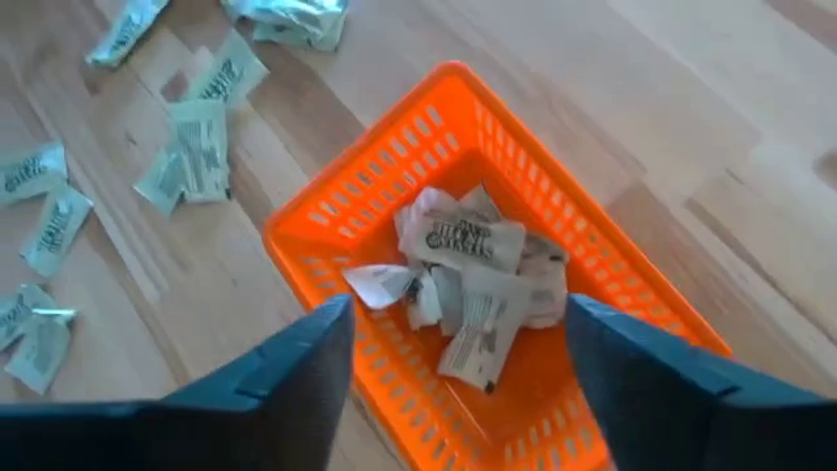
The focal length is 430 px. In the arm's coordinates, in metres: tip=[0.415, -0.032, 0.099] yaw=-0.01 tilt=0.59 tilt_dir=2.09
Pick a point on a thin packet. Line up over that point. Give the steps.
Thin packet: pixel (199, 115)
Spot straight below the gripper: (512, 305)
Offset right in the picture ≈ -0.183 m
Offset up in the picture ≈ 0.112 m
Picture right, in the arm's axes = (cos(yaw), sin(yaw)) = (cos(-0.01), sin(-0.01)) = (1.000, -0.010)
Picture up, in the arm's axes = (-sin(yaw), cos(yaw)) = (0.010, 1.000)
Move = offset right × picture right + offset up × picture up = -0.183 × (1.000, -0.010) + 0.112 × (0.010, 1.000) = (-0.182, 0.114) m
Goal = tip + move = (0.415, -0.032) + (-0.182, 0.114) = (0.233, 0.082) m
Distance to move = √((-0.182)² + 0.114²) = 0.215 m
Already lined up (within 0.02 m)? 0.215 ≥ 0.02, so no
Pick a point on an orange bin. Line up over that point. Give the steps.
Orange bin: pixel (449, 143)
Spot straight below the gripper: (512, 305)
Offset right in the picture ≈ -0.028 m
Offset up in the picture ≈ 0.079 m
Picture right, in the arm's axes = (cos(yaw), sin(yaw)) = (cos(-0.01), sin(-0.01)) = (1.000, -0.010)
Picture up, in the arm's axes = (-sin(yaw), cos(yaw)) = (0.010, 1.000)
Move = offset right × picture right + offset up × picture up = -0.028 × (1.000, -0.010) + 0.079 × (0.010, 1.000) = (-0.027, 0.079) m
Goal = tip + move = (0.415, -0.032) + (-0.027, 0.079) = (0.388, 0.047) m
Distance to move = √((-0.027)² + 0.079²) = 0.083 m
Already lined up (within 0.02 m)? 0.083 ≥ 0.02, so no
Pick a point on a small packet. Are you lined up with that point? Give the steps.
Small packet: pixel (68, 204)
Spot straight below the gripper: (512, 305)
Offset right in the picture ≈ -0.303 m
Offset up in the picture ≈ 0.066 m
Picture right, in the arm's axes = (cos(yaw), sin(yaw)) = (cos(-0.01), sin(-0.01)) = (1.000, -0.010)
Picture up, in the arm's axes = (-sin(yaw), cos(yaw)) = (0.010, 1.000)
Move = offset right × picture right + offset up × picture up = -0.303 × (1.000, -0.010) + 0.066 × (0.010, 1.000) = (-0.302, 0.069) m
Goal = tip + move = (0.415, -0.032) + (-0.302, 0.069) = (0.113, 0.037) m
Distance to move = √((-0.302)² + 0.069²) = 0.310 m
Lined up (within 0.02 m)? 0.310 ≥ 0.02, so no
